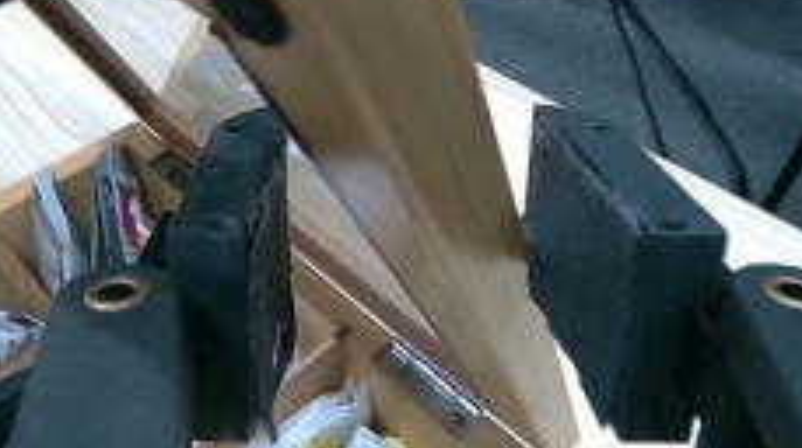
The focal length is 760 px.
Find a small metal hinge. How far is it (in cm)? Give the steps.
Position in the image: (401, 365)
Edge pixels: (386, 349), (467, 421)
Span in the image = √((467 - 386)² + (421 - 349)²) = 108 px
Actual span ≈ 3.5 cm
Depth = focal length × actual span / span in the image = 760 × 3.5 / 108 = 24.6 cm
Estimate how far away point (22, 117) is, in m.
0.469
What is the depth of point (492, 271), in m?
0.096
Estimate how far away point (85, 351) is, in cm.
6.0
